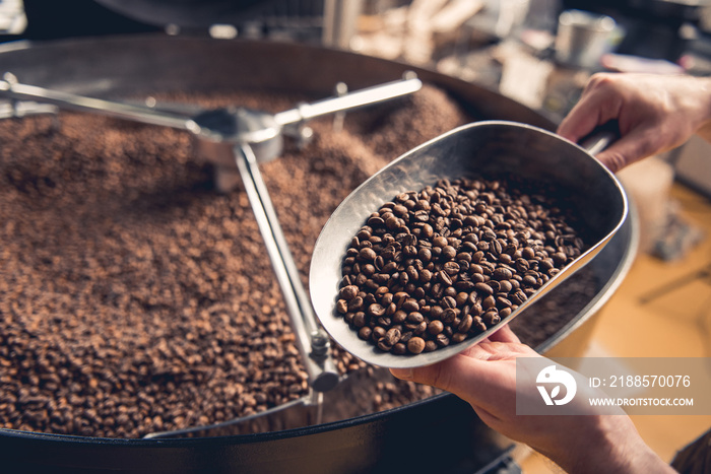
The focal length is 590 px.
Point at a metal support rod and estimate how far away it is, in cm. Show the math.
Position in the image: (287, 277)
Endpoints: (239, 145), (328, 389)
Apparent size = √((328 - 239)² + (389 - 145)²) = 260 px
Real size ≈ 25.7 cm
Depth = focal length × real size / apparent size = 590 × 25.7 / 260 = 58.3 cm
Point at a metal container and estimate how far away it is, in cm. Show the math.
Position in the image: (583, 38)
Endpoints: (558, 61), (608, 16)
Apparent size = √((608 - 558)² + (61 - 16)²) = 67 px
Real size ≈ 13.7 cm
Depth = focal length × real size / apparent size = 590 × 13.7 / 67 = 120.6 cm
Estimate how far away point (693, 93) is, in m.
0.68
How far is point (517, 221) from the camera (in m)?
0.59
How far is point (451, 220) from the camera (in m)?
0.58
